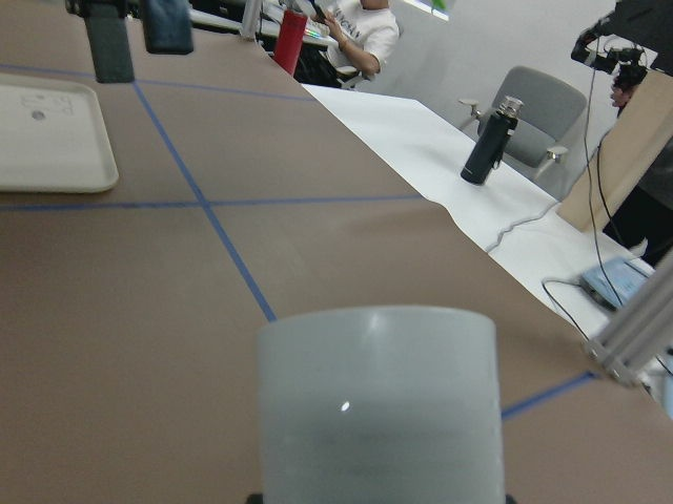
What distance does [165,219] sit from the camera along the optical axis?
22.62 inches

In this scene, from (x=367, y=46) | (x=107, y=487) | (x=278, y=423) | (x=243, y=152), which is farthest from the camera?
(x=367, y=46)

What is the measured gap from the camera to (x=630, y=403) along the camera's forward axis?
0.570 meters

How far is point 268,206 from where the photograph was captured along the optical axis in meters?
0.670

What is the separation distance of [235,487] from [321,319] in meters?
0.285

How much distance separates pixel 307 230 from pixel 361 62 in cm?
210.8

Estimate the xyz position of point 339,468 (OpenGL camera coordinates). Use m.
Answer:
(0.000, -0.051, -0.113)

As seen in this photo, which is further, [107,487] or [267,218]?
[267,218]

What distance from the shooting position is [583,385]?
22.41 inches

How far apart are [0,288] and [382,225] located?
1.564 ft

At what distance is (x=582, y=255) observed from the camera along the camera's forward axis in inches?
44.55

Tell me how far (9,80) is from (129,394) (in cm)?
59.3

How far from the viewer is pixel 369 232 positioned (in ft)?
2.291

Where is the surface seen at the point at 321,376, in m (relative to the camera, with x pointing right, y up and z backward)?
(-0.004, -0.030, -0.116)

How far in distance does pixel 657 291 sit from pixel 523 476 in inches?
10.58

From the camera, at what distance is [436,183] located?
1211 millimetres

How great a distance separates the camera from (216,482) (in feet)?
1.141

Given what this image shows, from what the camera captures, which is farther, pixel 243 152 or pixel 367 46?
pixel 367 46

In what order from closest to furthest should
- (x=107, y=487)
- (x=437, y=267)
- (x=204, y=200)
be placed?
1. (x=107, y=487)
2. (x=204, y=200)
3. (x=437, y=267)

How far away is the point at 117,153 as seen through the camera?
65.9 centimetres

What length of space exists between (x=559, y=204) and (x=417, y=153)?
0.427 metres

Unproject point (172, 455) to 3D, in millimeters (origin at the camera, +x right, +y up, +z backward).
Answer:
(-120, -149, -354)
